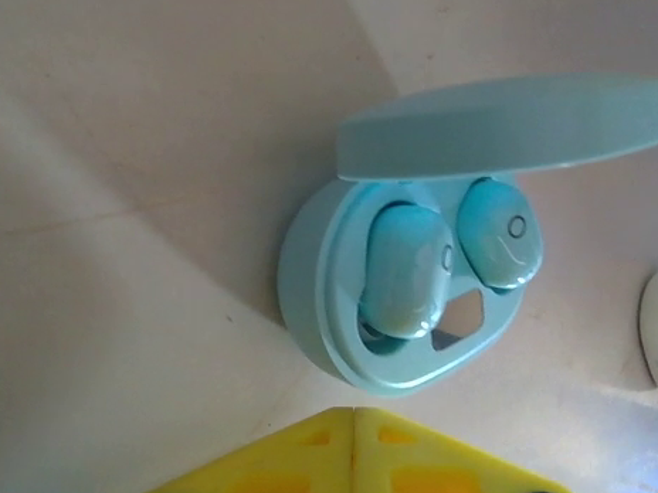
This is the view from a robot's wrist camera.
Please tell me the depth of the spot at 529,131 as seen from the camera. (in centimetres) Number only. 5.9
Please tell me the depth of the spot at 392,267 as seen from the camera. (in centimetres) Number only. 8.4
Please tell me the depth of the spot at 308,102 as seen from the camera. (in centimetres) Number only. 9.9
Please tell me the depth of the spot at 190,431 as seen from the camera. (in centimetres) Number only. 8.8
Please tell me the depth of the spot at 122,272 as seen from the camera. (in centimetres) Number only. 8.0
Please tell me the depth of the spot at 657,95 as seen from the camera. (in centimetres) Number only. 6.5
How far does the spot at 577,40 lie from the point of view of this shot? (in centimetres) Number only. 16.2
